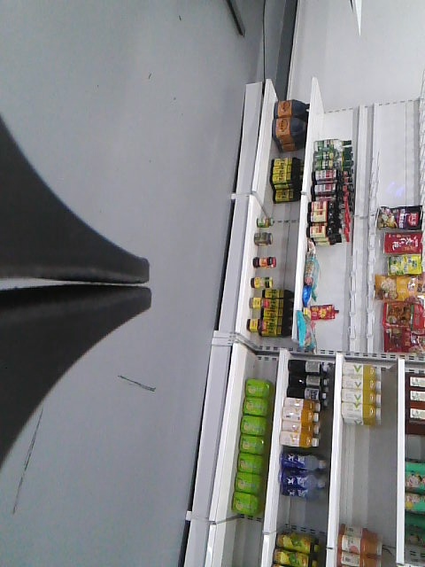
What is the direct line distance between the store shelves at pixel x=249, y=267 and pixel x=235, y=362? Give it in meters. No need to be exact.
0.6 meters.
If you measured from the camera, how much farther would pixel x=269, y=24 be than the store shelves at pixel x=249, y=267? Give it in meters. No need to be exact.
0.9 meters.
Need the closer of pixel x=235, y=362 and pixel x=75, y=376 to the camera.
Pixel x=75, y=376.
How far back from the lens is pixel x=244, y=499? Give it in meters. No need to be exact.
2.3 meters.
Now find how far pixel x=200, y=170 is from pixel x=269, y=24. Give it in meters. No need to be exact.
1.9 meters.
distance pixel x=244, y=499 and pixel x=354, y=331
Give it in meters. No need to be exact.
1.1 meters.
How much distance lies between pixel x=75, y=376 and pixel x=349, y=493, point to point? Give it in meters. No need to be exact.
1.6 meters.
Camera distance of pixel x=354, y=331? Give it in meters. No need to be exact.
2.6 meters.
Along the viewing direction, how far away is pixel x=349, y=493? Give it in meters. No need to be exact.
2.3 meters.
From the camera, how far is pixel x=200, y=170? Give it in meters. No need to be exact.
2.3 meters.
